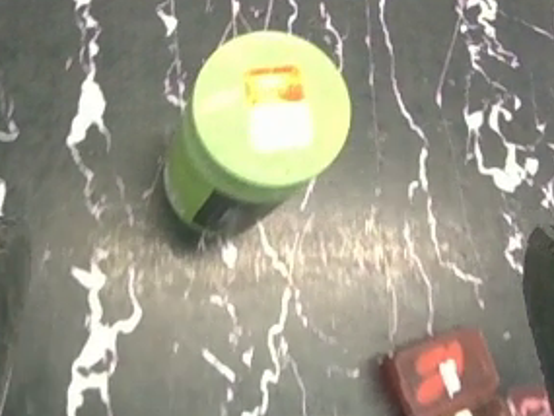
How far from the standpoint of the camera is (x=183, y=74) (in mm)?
364

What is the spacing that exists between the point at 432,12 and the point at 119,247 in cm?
18.2

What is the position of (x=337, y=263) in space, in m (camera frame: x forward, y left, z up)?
(0.364, -0.026, -0.023)

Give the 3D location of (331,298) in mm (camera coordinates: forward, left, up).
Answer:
(360, -23, -38)

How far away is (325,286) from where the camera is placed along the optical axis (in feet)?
1.19

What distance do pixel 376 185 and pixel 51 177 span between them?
0.456 ft

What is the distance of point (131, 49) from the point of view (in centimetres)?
36.1

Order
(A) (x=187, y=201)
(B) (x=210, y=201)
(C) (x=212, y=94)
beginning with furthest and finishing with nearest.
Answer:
1. (A) (x=187, y=201)
2. (B) (x=210, y=201)
3. (C) (x=212, y=94)

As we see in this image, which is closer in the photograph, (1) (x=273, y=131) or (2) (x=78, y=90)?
(1) (x=273, y=131)

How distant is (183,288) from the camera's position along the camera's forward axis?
349 mm

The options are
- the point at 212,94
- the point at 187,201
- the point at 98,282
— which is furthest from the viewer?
the point at 98,282

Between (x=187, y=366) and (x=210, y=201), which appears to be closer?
(x=210, y=201)

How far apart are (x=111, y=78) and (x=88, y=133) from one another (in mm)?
26

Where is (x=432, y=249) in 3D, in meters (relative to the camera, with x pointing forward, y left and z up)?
(0.374, -0.069, -0.018)

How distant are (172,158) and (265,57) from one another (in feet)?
0.24

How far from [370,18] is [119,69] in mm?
118

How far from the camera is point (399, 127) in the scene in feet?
1.25

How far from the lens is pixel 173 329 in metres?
0.34

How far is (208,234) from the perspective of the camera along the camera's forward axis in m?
0.35

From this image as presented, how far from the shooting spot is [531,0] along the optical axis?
1.335 feet

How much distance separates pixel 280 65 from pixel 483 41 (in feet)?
0.57

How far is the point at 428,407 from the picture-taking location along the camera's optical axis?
339 mm
